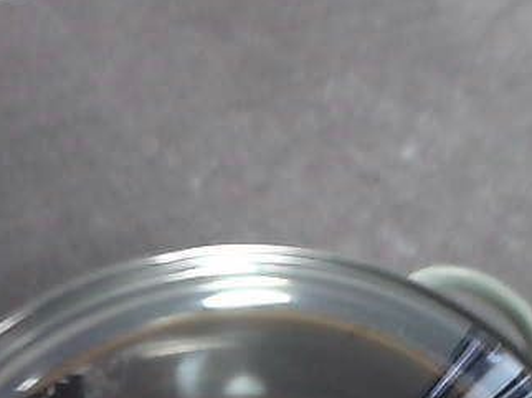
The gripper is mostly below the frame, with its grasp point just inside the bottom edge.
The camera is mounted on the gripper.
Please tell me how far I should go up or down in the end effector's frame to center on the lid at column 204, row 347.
Down by 6.4 cm.
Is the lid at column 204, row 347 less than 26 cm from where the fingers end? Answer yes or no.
Yes.
